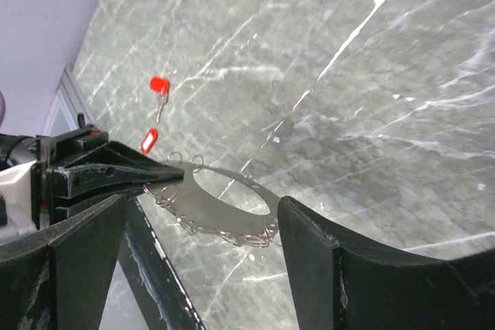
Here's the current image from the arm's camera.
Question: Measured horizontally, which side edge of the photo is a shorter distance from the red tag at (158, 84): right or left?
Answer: left

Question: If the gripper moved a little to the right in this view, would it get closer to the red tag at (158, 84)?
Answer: no

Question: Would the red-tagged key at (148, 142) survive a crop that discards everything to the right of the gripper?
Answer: yes

